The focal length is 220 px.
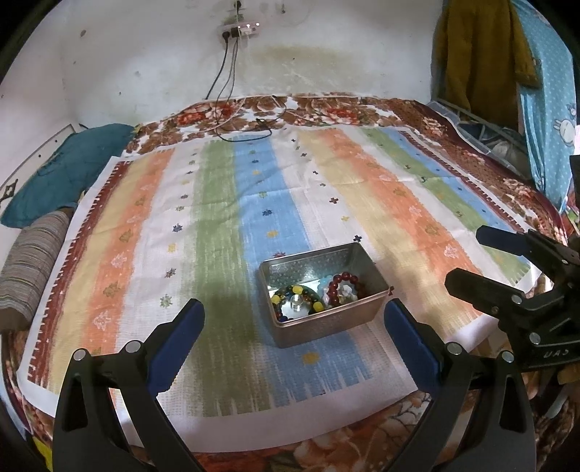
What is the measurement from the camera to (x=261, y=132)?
0.755 metres

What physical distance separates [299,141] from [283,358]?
0.652 m

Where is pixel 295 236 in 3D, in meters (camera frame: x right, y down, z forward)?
(0.004, -0.007, 0.399)

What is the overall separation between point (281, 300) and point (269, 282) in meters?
0.030

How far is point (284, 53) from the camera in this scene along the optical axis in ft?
2.547

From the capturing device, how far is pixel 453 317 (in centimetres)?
26.5

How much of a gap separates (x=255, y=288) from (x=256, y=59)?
1.019m

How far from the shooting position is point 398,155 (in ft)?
2.235

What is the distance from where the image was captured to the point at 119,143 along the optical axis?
0.664m

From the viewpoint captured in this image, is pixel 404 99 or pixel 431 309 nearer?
pixel 431 309

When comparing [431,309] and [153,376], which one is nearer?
[153,376]

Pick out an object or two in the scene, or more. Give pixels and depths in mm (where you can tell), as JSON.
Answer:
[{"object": "striped cloth", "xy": [217, 218], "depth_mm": 429}, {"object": "floral bedspread", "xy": [326, 109], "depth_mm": 891}, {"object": "striped bolster", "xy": [28, 268]}, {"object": "open metal tin", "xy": [362, 319], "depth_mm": 263}, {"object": "red bead bracelet", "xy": [344, 281]}, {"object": "teal pillow", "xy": [65, 167]}]

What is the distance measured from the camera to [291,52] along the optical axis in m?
0.778

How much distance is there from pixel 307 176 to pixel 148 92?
935mm

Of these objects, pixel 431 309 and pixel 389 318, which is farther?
pixel 431 309

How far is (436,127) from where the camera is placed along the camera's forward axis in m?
0.912

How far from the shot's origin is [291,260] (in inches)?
11.51

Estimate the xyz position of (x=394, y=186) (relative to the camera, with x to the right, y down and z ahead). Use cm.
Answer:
(26.1, -14.0, 52.8)
